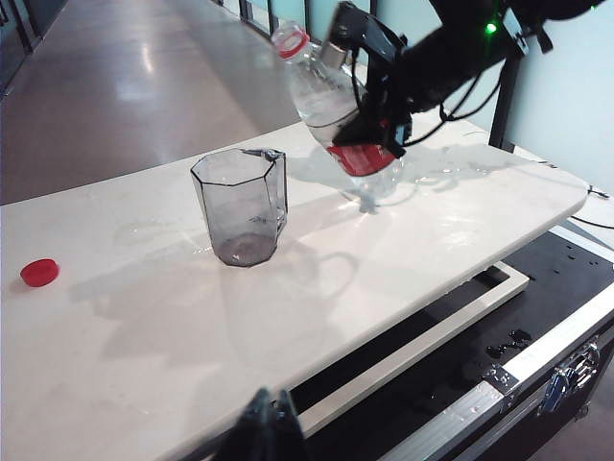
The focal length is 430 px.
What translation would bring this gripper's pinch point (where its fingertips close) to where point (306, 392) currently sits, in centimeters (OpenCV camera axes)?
(0.0, 12.5, 34.7)

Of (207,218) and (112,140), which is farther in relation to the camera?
(112,140)

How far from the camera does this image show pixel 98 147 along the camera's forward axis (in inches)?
92.11

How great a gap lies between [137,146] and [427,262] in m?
2.22

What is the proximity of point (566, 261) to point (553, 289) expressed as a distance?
0.07m

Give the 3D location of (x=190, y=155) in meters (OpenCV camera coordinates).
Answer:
(-0.642, -0.394, 2.245)

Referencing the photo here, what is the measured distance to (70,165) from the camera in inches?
85.68

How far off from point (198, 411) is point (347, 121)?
315mm

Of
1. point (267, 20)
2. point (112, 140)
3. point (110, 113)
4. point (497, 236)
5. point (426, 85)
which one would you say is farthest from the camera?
point (267, 20)

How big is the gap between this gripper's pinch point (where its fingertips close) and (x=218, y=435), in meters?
0.25

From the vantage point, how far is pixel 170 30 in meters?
4.45

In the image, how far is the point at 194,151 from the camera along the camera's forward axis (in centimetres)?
227.5

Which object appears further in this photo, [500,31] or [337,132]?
[337,132]

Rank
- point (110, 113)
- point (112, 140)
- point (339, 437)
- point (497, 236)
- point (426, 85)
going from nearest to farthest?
point (426, 85), point (339, 437), point (497, 236), point (112, 140), point (110, 113)

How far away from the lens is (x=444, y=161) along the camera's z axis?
0.63 metres

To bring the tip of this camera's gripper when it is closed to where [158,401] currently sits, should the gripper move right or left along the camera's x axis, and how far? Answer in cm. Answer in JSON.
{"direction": "left", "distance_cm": 10.7}

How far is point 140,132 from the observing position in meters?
2.49

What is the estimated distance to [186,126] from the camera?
2.54 m

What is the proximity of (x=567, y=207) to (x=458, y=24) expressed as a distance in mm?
277

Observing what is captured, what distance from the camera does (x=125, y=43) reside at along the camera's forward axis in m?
4.10

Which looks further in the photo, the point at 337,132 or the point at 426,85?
the point at 337,132

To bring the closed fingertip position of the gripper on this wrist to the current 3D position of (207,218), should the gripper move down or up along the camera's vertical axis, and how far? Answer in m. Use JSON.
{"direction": "up", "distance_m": 0.051}

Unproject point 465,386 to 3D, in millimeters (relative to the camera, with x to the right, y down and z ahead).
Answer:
(169, 173, 490)

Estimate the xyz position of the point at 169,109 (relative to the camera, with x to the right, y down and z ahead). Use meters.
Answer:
(-0.927, -0.779, 2.777)

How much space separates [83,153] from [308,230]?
2191 millimetres

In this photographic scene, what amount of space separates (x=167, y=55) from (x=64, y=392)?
396.9 cm

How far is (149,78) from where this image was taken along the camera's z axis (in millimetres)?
3286
